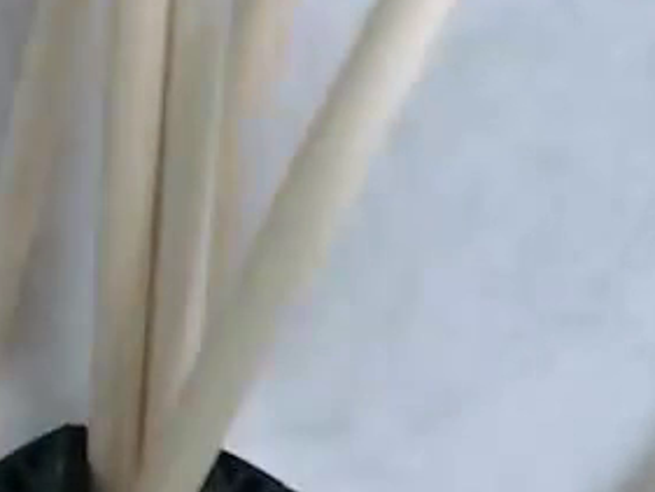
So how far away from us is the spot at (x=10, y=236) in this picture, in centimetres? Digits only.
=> 12.2
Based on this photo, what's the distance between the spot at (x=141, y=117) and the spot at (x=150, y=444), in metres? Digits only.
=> 0.039
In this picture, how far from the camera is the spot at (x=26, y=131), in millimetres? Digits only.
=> 120
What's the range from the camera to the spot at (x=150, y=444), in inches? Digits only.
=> 4.9
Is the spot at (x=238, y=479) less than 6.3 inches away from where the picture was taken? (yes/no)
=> Yes
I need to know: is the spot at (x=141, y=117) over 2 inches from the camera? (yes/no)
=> Yes
